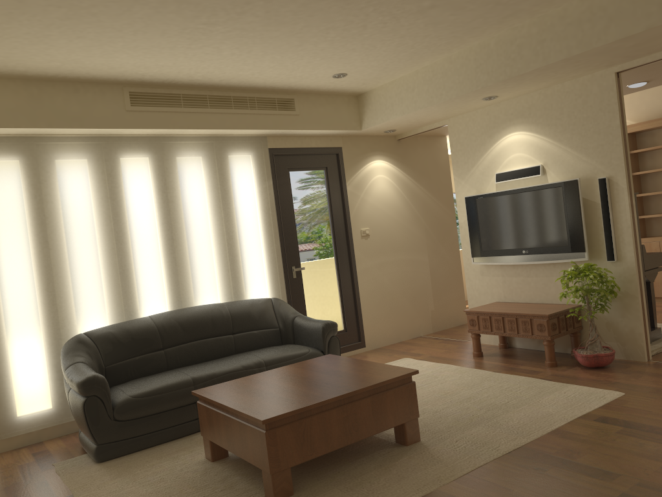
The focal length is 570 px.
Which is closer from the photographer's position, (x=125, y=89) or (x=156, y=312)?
(x=125, y=89)

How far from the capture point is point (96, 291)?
5.16m

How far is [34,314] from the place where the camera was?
16.0ft

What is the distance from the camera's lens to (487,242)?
618cm

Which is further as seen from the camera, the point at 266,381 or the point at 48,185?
the point at 48,185

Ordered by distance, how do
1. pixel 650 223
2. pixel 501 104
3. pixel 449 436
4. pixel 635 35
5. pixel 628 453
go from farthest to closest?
pixel 650 223 > pixel 501 104 > pixel 635 35 > pixel 449 436 > pixel 628 453

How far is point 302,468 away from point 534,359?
116 inches

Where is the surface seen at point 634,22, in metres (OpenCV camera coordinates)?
(2.15, -1.60, 4.06)

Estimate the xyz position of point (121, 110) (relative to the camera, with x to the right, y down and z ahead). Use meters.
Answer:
(-1.86, -1.22, 5.09)

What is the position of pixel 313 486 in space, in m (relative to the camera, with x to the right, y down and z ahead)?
(-0.10, 1.39, 3.35)

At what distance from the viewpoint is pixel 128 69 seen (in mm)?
4731

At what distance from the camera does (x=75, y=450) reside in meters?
4.54

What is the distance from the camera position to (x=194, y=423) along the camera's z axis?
4566 millimetres

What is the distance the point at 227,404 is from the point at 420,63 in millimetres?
3774

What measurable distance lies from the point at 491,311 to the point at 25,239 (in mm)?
4335

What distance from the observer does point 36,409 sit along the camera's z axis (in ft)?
15.9

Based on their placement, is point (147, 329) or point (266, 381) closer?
point (266, 381)

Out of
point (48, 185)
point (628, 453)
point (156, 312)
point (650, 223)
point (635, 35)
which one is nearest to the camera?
point (628, 453)

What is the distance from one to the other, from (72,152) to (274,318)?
2.41 meters

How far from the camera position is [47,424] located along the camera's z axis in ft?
16.0

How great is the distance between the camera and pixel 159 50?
14.4 feet

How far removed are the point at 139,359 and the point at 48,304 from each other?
92 centimetres

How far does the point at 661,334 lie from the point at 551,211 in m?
1.72
